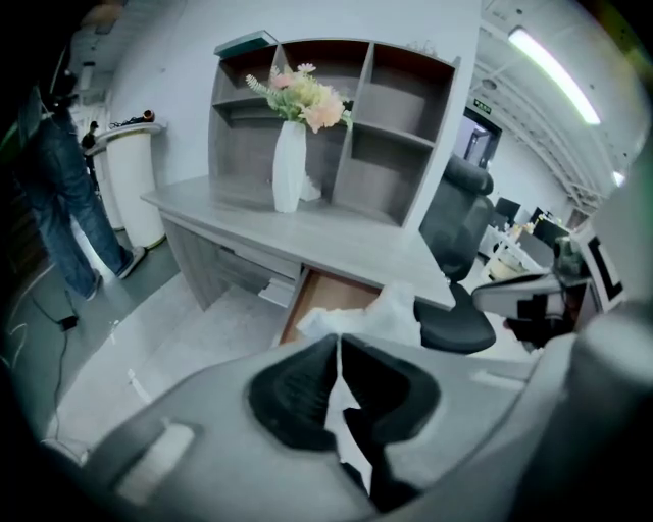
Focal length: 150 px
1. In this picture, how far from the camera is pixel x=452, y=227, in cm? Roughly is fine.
around 78 cm
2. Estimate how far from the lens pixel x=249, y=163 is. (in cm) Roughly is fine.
around 66 cm
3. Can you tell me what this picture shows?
A wide-angle view of an office-like room shows a grey desk with shelves, a white vase of flowers, an open drawer, a black office chair and a person standing at the left, with a gripper in the foreground.
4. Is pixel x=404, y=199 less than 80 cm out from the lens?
yes
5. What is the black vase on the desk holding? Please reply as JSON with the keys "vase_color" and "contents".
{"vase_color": "white, not black", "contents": "flowers"}
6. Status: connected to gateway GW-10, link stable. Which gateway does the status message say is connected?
GW-10
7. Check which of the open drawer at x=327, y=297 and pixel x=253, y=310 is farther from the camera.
pixel x=253, y=310
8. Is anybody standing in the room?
Yes, on the left.
